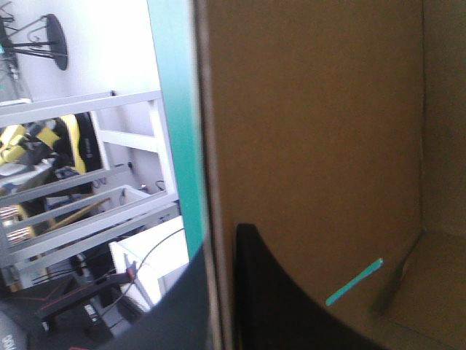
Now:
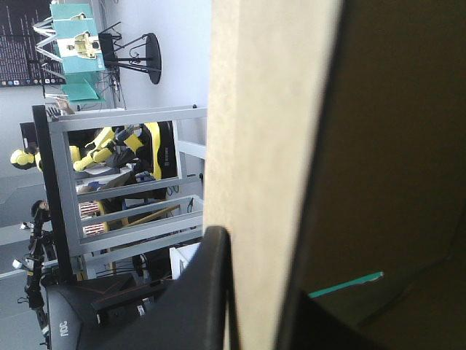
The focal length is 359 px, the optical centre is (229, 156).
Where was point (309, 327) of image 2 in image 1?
on the gripper
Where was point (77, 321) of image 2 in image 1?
[22, 332]
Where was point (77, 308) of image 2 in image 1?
[19, 320]
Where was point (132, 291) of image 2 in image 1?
[77, 292]
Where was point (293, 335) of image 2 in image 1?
on the gripper
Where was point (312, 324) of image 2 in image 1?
on the gripper
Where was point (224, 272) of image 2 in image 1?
on the gripper
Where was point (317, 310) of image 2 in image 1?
on the gripper
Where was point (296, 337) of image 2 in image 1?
on the gripper
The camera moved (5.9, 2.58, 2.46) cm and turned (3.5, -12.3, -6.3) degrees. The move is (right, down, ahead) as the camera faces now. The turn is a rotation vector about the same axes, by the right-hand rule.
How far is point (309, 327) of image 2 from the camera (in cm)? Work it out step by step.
Match in image 1: it moves with the camera, so can't triangulate
Depth ≈ 6.4 cm
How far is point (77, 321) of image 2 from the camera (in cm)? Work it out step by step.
Match in image 1: (22, 332)
Lens distortion: small
With the camera's turn undone = (22, 332) rotated by (-3.5, 12.3, 6.3) degrees = (93, 323)
Parallax in x = 93 - 77 = 16 px
Pixels from centre = 93 - 229 = -136 px
Depth = (focal length * move right - pixels from centre * move ahead) / parallax = (359 * 5.9 - (-136) * 2.46) / 16 = (2118.1 - (-334.56)) / 16 = 2452.66 / 16 = 153.3 cm
